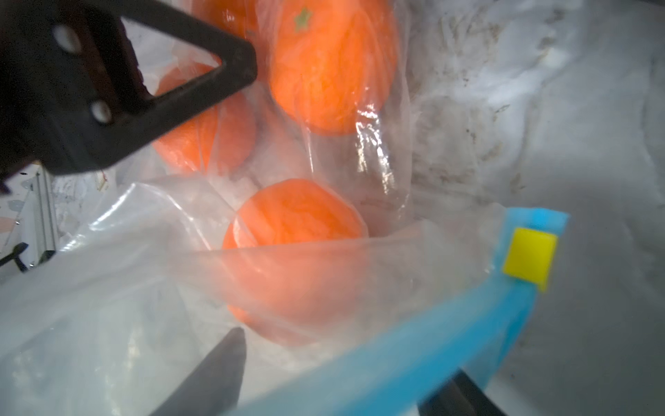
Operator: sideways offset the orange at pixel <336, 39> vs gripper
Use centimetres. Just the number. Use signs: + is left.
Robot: -0.3
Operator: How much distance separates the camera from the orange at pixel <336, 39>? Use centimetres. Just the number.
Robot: 10.2
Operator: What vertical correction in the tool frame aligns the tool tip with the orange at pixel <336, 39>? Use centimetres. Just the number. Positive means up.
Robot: 10.3
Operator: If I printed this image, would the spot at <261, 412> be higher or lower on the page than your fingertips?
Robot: lower
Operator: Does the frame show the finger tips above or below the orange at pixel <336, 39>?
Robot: below
